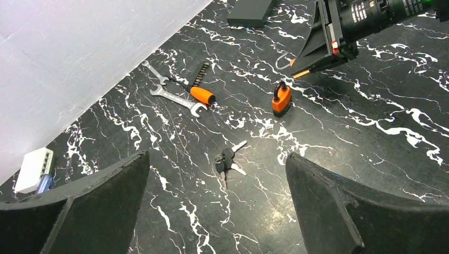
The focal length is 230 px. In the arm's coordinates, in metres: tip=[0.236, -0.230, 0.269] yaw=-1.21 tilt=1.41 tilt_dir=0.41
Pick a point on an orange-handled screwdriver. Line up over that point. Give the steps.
Orange-handled screwdriver: pixel (203, 95)
Where the gripper would land: (268, 218)
Offset right in the picture ≈ -0.108 m
Offset up in the picture ≈ 0.251 m
Picture right, in the arm's axes = (cos(yaw), sin(yaw)) = (cos(-1.21), sin(-1.21)) = (0.353, -0.936)
Picture up, in the arm's axes = (-sin(yaw), cos(yaw)) = (0.936, 0.353)
Move = offset right × picture right + offset up × picture up = -0.108 × (0.353, -0.936) + 0.251 × (0.936, 0.353) = (0.197, 0.190) m
Target = tip + move = (0.236, -0.230) + (0.197, 0.190) = (0.433, -0.040) m
Length of the move = √(0.197² + 0.190²) = 0.274 m
Already lined up (within 0.02 m)? 0.274 ≥ 0.02, so no
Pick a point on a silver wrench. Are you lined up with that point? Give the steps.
Silver wrench: pixel (190, 105)
Where the gripper would land: (268, 218)
Offset right in the picture ≈ -0.146 m
Offset up in the picture ≈ 0.247 m
Picture right, in the arm's axes = (cos(yaw), sin(yaw)) = (cos(-1.21), sin(-1.21)) = (0.353, -0.936)
Picture up, in the arm's axes = (-sin(yaw), cos(yaw)) = (0.936, 0.353)
Move = offset right × picture right + offset up × picture up = -0.146 × (0.353, -0.936) + 0.247 × (0.936, 0.353) = (0.180, 0.224) m
Target = tip + move = (0.236, -0.230) + (0.180, 0.224) = (0.416, -0.006) m
Length of the move = √(0.180² + 0.224²) = 0.287 m
Lined up (within 0.02 m)? 0.287 ≥ 0.02, so no
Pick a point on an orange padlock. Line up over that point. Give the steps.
Orange padlock: pixel (281, 100)
Where the gripper would land: (268, 218)
Offset right in the picture ≈ 0.049 m
Offset up in the picture ≈ 0.189 m
Picture right, in the arm's axes = (cos(yaw), sin(yaw)) = (cos(-1.21), sin(-1.21)) = (0.353, -0.936)
Picture up, in the arm's axes = (-sin(yaw), cos(yaw)) = (0.936, 0.353)
Move = offset right × picture right + offset up × picture up = 0.049 × (0.353, -0.936) + 0.189 × (0.936, 0.353) = (0.194, 0.021) m
Target = tip + move = (0.236, -0.230) + (0.194, 0.021) = (0.430, -0.209) m
Length of the move = √(0.194² + 0.021²) = 0.195 m
Already lined up (within 0.02 m)? 0.195 ≥ 0.02, so no
